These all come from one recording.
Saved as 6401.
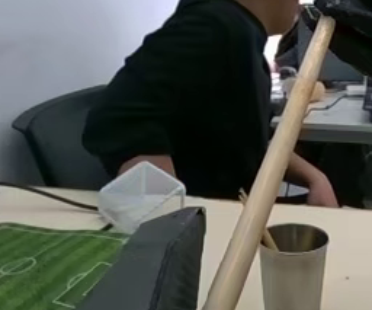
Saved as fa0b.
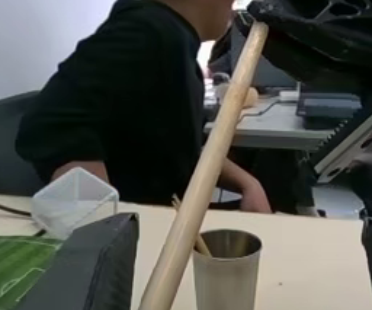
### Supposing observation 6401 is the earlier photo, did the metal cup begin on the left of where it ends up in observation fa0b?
no

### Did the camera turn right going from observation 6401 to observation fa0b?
yes

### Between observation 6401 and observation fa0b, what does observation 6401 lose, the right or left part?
right

